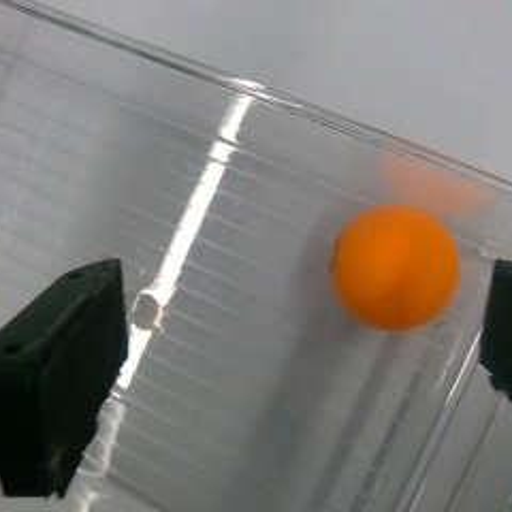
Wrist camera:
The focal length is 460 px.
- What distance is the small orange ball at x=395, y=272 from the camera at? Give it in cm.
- Roughly 14 centimetres.
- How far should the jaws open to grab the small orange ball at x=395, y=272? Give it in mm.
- Roughly 37 millimetres.
